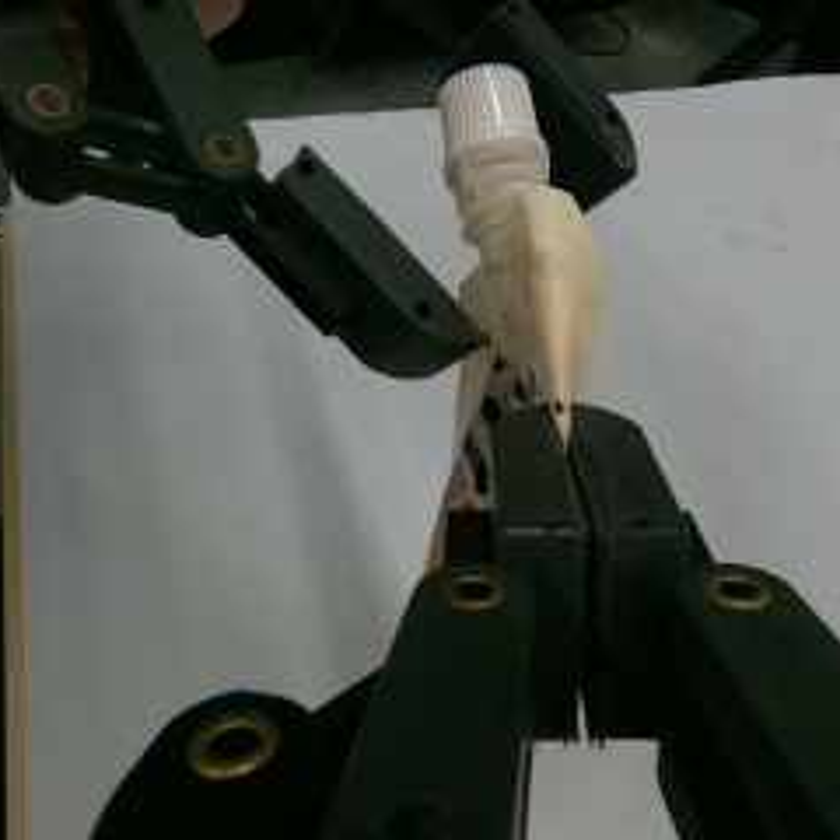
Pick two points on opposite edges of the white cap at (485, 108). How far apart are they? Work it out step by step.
True size ≈ 1.5 cm
Edges: (444, 115), (530, 102)
Size in pixels = √((530 - 444)² + (115 - 102)²) = 87 px
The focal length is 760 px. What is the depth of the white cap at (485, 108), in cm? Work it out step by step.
Depth = focal length · true size / size in pixels = 760 · 1.5 / 87 = 13.1 cm
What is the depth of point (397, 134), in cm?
38.6
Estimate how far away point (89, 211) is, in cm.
33.2
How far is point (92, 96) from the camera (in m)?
0.125
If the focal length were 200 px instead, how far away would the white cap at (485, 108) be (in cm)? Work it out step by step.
Depth = focal length · true size / size in pixels = 200 · 1.5 / 87 = 3.4 cm
